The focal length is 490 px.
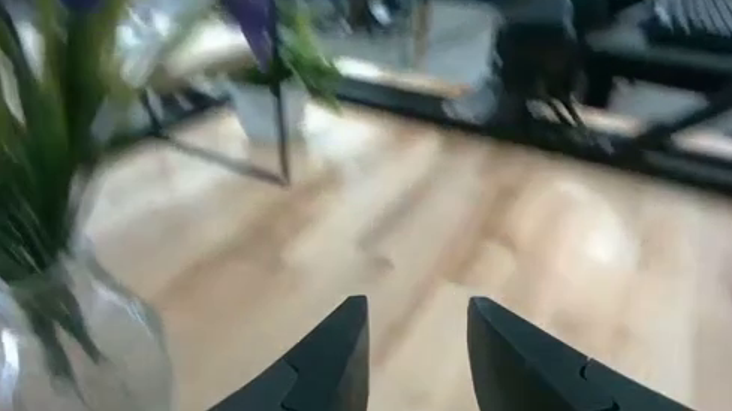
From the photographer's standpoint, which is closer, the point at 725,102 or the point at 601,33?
the point at 725,102

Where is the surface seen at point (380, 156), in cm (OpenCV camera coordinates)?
(1.8, -5.7, 57.0)

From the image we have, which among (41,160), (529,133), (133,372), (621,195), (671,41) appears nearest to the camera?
(41,160)

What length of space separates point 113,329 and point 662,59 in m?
0.85

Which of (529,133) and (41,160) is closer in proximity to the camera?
(41,160)

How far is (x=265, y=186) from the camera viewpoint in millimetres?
506

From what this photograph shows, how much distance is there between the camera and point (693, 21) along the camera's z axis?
76.9cm

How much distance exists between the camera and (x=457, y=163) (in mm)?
559

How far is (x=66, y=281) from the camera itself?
0.645 feet

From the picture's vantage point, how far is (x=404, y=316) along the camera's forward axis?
1.158 ft

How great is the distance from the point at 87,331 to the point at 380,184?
346 mm

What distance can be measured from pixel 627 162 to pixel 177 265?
1.590 ft

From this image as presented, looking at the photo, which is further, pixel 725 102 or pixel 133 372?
pixel 725 102

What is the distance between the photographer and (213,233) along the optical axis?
0.43 m

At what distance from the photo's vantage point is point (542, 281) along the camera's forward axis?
38.7 centimetres

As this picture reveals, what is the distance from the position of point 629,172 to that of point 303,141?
1.255 ft

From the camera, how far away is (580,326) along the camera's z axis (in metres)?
0.34

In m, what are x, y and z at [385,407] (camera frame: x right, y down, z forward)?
(0.012, 0.122, 0.287)

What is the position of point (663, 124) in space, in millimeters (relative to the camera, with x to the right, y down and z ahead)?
(318, -86, 514)

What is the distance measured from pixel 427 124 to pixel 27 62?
54.2 cm

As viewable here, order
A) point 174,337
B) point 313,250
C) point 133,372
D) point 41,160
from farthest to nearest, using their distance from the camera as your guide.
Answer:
1. point 313,250
2. point 174,337
3. point 133,372
4. point 41,160

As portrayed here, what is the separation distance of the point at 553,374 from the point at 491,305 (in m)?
0.03

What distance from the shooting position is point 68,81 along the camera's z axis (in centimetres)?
15.8
